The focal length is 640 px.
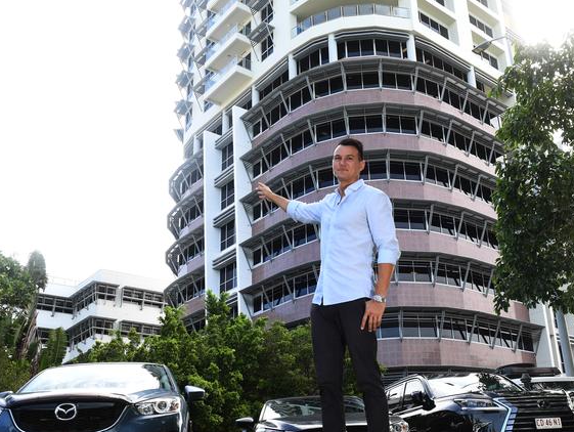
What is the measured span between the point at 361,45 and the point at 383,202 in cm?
3868

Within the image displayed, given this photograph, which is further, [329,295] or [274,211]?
[274,211]

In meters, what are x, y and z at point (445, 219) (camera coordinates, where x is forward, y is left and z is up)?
(37.43, -9.25, -0.21)

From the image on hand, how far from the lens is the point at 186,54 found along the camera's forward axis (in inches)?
2225

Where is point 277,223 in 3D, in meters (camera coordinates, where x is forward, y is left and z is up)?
(38.73, 0.55, -0.46)

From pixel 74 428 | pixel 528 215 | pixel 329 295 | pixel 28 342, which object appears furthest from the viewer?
pixel 28 342

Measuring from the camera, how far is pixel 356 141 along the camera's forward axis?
13.3 feet

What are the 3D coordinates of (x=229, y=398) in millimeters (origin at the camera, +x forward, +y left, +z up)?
(24082, 2138, -6820)

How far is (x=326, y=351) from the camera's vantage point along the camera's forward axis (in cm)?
366

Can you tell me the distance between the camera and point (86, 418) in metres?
5.13

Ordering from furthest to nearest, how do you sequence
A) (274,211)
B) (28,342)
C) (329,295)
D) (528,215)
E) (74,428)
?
(274,211) → (28,342) → (528,215) → (74,428) → (329,295)

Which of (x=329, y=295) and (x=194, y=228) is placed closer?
(x=329, y=295)

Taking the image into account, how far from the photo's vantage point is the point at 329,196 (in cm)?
426

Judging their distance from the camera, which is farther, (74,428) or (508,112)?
(508,112)

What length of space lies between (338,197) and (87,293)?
205ft

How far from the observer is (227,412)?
2429cm

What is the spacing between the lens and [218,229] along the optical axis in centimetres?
4645

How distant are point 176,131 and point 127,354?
109ft

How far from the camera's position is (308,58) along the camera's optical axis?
139ft

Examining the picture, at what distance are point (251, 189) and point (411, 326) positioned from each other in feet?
49.8

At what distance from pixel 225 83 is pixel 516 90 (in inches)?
1409

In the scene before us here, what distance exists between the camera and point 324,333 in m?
3.71

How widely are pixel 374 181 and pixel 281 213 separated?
667 cm
